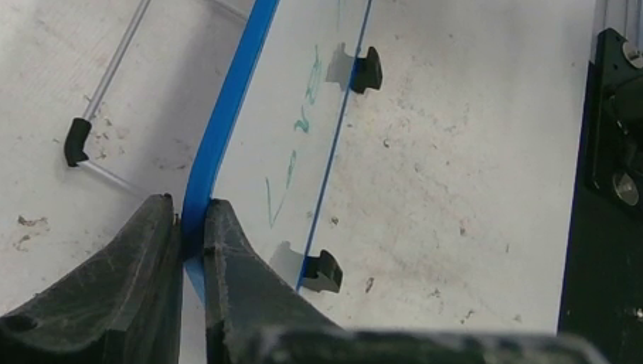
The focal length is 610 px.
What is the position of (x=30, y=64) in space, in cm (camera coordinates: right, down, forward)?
(-16.0, -6.4, 31.4)

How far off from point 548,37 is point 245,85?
0.516m

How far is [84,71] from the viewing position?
0.331 m

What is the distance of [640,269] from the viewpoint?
1.827 feet

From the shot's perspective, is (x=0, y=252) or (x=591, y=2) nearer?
(x=0, y=252)

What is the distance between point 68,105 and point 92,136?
2.2 centimetres

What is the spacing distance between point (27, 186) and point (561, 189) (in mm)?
417

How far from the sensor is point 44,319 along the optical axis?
72 mm

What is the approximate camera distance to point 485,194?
1.588 feet

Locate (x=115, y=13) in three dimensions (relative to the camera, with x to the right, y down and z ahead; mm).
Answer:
(-125, -103, 353)

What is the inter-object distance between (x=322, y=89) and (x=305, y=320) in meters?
0.228

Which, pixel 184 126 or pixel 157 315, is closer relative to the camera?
pixel 157 315

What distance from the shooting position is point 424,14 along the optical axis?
513 mm

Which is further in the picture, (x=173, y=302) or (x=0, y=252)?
(x=0, y=252)

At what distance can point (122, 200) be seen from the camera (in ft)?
1.057

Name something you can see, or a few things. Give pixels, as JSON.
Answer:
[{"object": "wire stand leg", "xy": [125, 46]}]

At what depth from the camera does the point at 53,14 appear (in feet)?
1.082

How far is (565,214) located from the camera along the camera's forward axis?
1.736 feet
